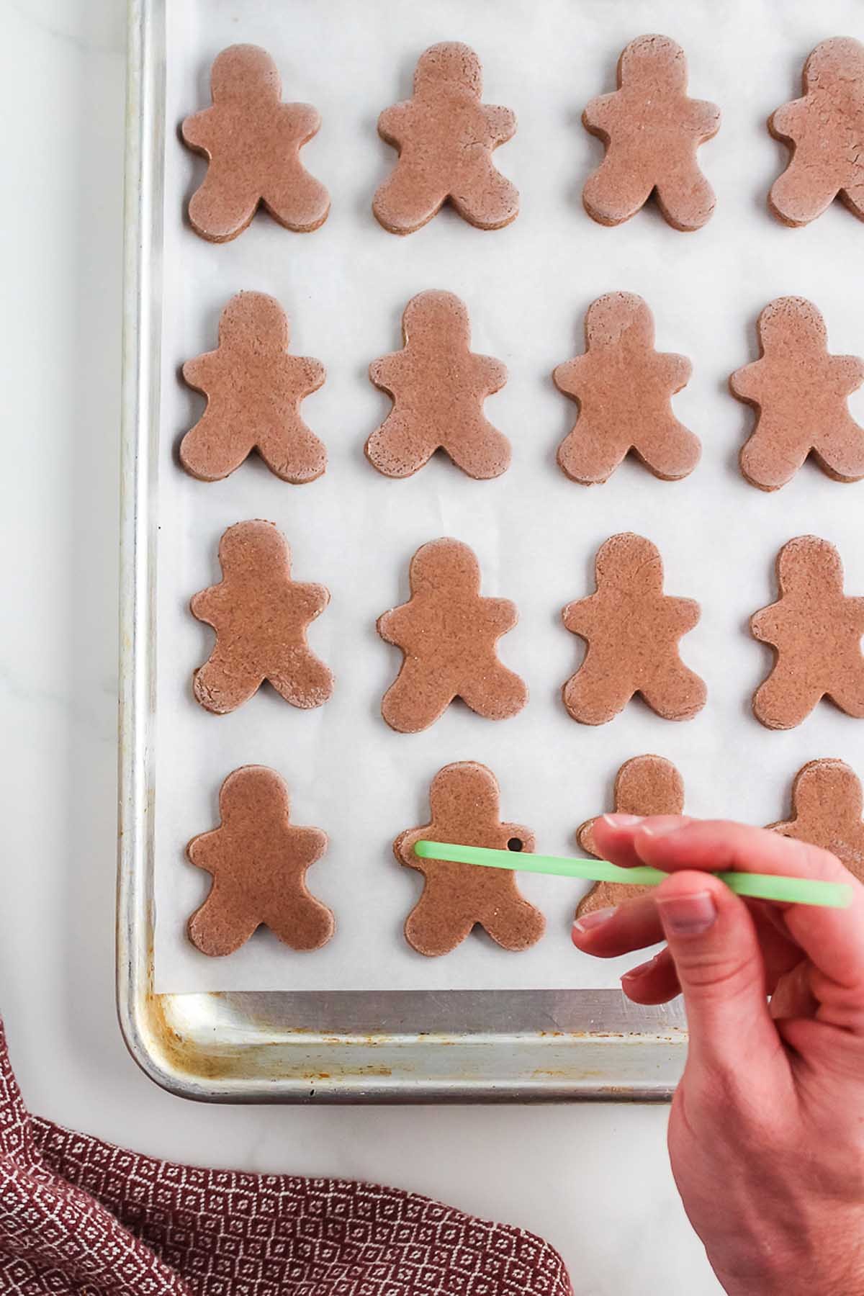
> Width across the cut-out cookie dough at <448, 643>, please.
4.5 cm
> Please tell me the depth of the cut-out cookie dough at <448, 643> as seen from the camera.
49.5 cm
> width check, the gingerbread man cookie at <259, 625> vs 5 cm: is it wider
Nope
